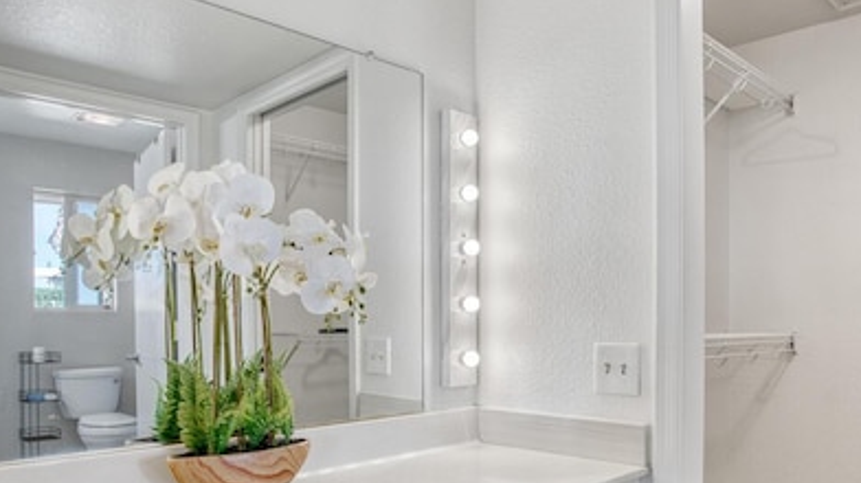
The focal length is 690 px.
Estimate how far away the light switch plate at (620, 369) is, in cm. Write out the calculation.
Endpoints: (618, 342), (618, 396)
Actual size: about 13.4 cm
Apparent size = 396 - 342 = 54 px
Depth = focal length * actual size / apparent size = 690 * 13.4 / 54 = 171.2 cm
